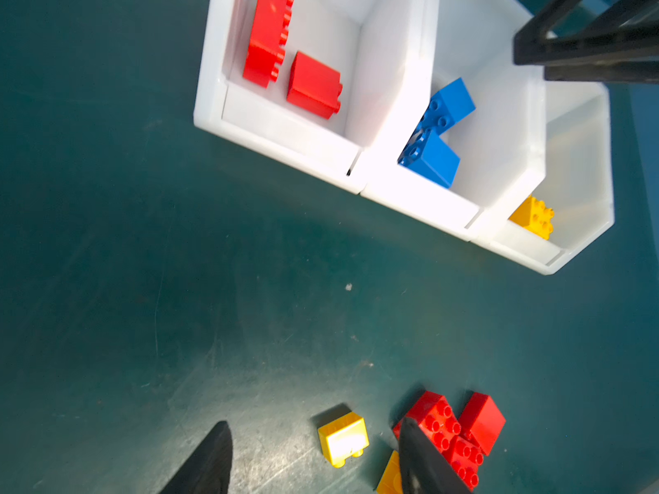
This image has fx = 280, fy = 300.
1. What is the current distance between the fingertips and the blue brick seen at 428,157? Answer in a sentence.
The distance separating the blue brick seen at 428,157 from the fingertips is 20.4 cm.
2. Should the gripper go up or down in the onboard camera view so it's aimed squarely at the yellow brick seen at 342,434? Answer in a sentence.
To face the yellow brick seen at 342,434 head-on, the arm should shift in its camera frame down.
3. Along the direction of approach, how far does the yellow brick seen at 342,434 lie ahead of the tips? Answer in a sentence.
Measured along the approach axis, the fingertips are short of the yellow brick seen at 342,434 by 5.7 cm.
4. lateral delta fingertips to the yellow brick seen at 342,434
Answer in a sentence.
The lateral offset of the yellow brick seen at 342,434 from the gripper fingertips is 1.9 cm to the right.
